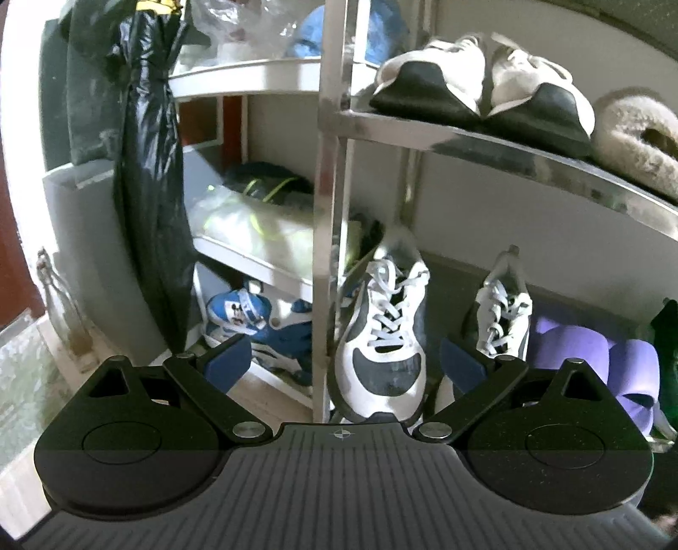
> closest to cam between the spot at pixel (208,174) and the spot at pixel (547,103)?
It's the spot at pixel (547,103).
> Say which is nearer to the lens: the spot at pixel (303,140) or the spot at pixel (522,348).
The spot at pixel (522,348), by the look of it.
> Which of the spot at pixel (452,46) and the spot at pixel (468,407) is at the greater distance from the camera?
The spot at pixel (452,46) is further away.
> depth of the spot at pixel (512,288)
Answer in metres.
0.326 meters, roughly.
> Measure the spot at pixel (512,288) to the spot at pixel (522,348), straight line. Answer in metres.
I'd say 0.071 meters.
